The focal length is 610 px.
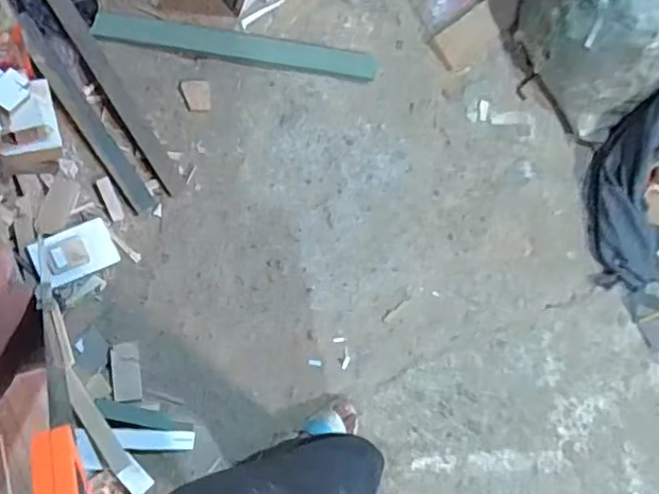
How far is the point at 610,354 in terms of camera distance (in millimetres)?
1539

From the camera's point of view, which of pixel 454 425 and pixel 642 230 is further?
pixel 642 230

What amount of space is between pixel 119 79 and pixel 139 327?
54.5cm

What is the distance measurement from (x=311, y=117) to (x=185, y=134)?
0.292m

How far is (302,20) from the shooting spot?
145.7 cm

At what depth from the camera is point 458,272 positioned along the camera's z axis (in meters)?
1.493

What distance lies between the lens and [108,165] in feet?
4.163

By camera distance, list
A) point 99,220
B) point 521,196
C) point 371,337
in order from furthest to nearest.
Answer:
point 521,196 > point 371,337 > point 99,220

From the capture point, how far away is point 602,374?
1.526m

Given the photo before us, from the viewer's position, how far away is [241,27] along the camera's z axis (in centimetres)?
141.9

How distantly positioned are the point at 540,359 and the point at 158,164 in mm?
978

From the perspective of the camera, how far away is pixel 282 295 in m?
1.349

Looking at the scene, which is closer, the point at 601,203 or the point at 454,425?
the point at 454,425

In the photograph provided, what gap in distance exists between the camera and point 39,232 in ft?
3.845

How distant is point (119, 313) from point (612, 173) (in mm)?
1152

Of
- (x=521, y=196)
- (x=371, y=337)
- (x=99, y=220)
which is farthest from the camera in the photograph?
(x=521, y=196)

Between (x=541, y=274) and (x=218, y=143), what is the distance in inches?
32.04

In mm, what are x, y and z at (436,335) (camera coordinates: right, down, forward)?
(233, 204, 1430)

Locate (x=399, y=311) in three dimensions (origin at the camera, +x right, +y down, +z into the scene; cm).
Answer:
(15.0, 15.1, 142.4)

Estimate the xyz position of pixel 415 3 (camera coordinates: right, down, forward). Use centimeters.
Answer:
(18.5, -56.3, 155.6)

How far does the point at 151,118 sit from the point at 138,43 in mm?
166

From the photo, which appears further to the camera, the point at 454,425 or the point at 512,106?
the point at 512,106

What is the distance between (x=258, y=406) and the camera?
129.8cm
